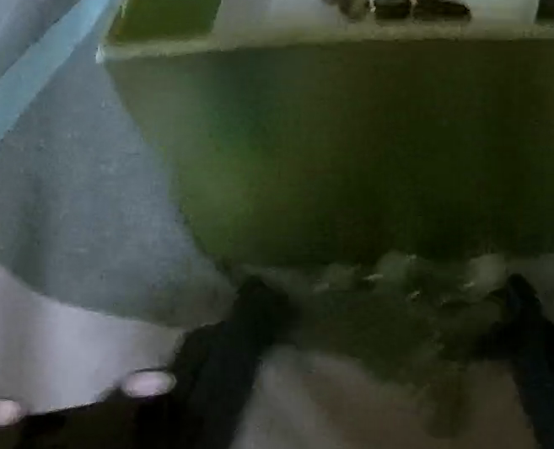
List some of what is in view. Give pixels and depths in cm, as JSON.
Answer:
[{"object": "green box", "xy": [552, 143], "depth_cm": 7.9}]

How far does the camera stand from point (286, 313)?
12.2 cm

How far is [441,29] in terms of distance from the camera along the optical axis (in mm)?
63

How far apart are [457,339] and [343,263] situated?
32 mm

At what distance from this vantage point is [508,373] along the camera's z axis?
104mm

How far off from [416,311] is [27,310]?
0.335 ft

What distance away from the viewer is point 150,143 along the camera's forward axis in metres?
0.091

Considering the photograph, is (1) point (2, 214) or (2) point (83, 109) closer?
(1) point (2, 214)

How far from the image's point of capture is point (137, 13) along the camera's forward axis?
0.270 feet

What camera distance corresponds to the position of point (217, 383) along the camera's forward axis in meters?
0.090

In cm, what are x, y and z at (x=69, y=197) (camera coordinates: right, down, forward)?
(-6.4, -0.6, 14.9)

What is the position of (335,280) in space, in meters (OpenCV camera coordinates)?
(0.014, 0.013, 0.123)

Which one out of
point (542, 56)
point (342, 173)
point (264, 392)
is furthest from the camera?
point (264, 392)

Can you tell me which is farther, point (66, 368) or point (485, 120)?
point (66, 368)

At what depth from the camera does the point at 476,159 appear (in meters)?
0.086

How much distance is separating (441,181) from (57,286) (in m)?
0.105

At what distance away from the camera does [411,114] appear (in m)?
0.077
